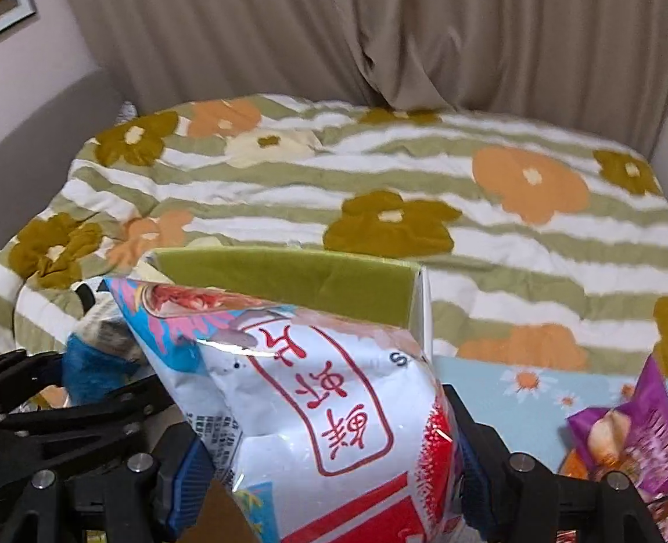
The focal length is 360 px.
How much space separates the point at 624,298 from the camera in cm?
49.5

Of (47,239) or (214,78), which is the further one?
(214,78)

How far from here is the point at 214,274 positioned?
11.43 inches

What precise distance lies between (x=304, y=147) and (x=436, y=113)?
0.42 metres

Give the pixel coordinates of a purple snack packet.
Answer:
[641, 427]

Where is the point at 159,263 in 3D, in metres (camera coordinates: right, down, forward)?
(-0.154, -0.009, 0.290)

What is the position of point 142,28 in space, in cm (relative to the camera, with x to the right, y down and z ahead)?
(-65.7, -87.3, 89.9)

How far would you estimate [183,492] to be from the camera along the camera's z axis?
63mm

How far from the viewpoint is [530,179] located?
0.69 metres

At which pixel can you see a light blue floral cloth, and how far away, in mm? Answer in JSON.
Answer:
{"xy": [502, 374], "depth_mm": 302}

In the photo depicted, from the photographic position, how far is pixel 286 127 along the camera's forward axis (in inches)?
38.11

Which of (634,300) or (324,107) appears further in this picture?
(324,107)

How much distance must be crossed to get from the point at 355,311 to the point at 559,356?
1.282 ft

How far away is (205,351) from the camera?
0.07 m

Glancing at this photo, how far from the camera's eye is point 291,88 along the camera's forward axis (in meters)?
1.09

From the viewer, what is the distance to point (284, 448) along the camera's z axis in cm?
6.7

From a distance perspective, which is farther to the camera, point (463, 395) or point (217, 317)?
point (463, 395)

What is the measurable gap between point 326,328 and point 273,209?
0.72 meters

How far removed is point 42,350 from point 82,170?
52.2cm

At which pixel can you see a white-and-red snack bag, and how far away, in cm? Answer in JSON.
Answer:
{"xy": [339, 427], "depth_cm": 6.9}
